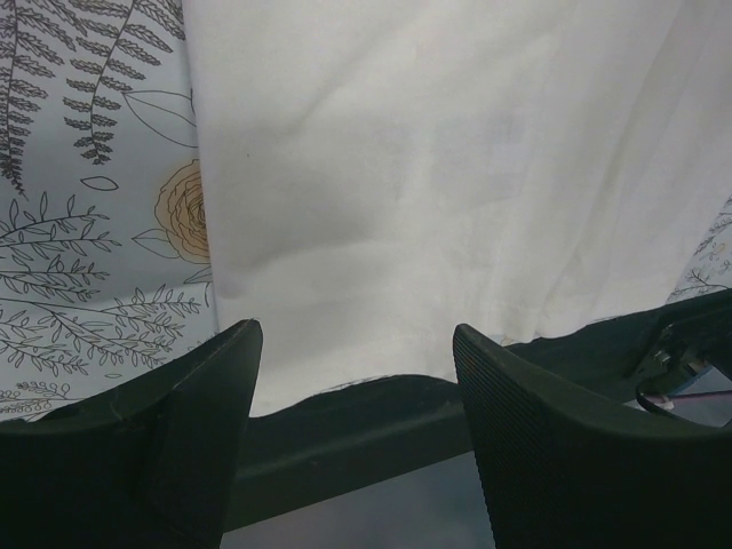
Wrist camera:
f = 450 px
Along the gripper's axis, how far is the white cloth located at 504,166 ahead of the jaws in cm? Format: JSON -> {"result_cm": 6.9}
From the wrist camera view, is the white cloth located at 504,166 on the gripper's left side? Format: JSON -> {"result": false}
